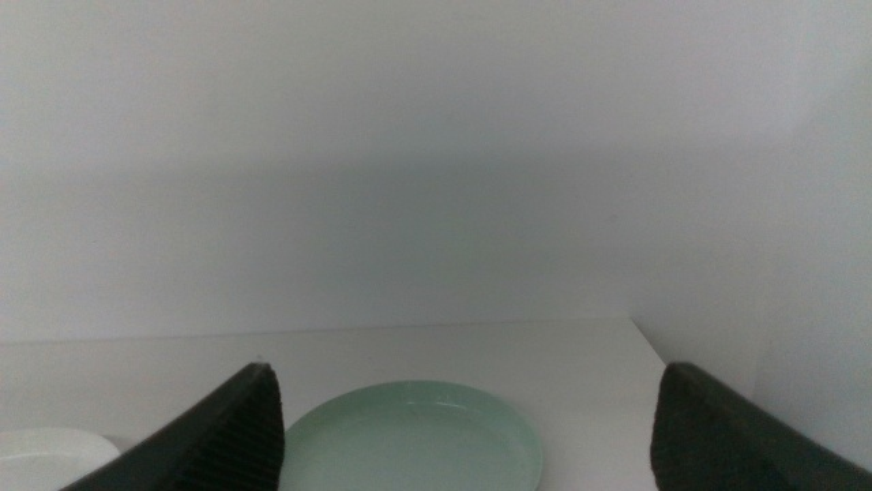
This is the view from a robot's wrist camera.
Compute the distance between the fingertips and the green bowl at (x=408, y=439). About 0.372 m
